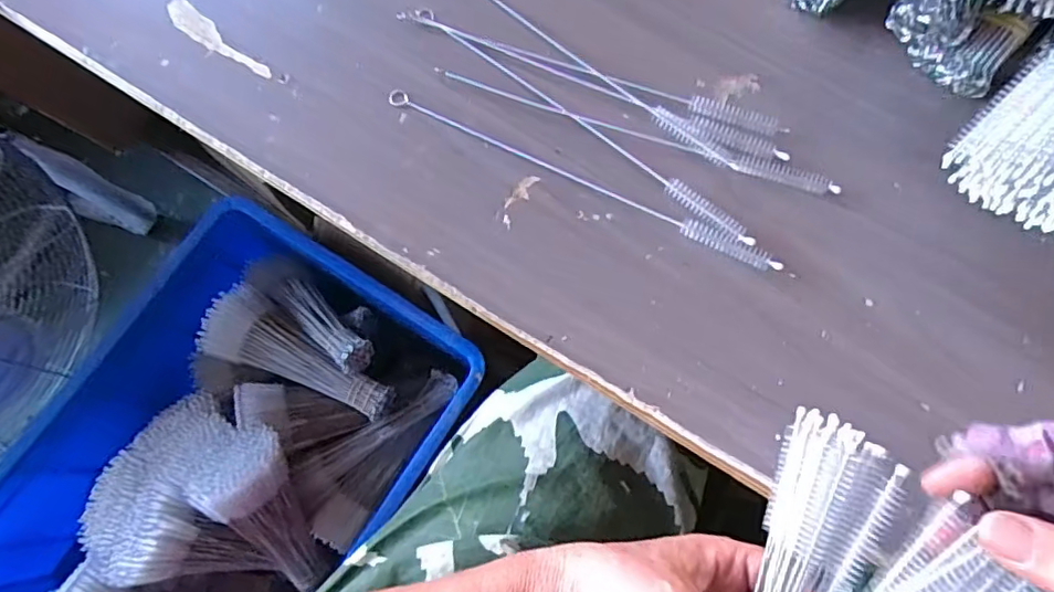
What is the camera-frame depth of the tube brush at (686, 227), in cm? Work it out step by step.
Edges: (389, 93), (783, 270)
True span parallel to the image plane ≈ 23.9 cm
Apparent span = √((783 − 389)² + (270 − 93)²) = 432 px
Focal length ≈ 630 px
Distance = focal length × true span / apparent span = 630 × 23.9 / 432 = 34.9 cm
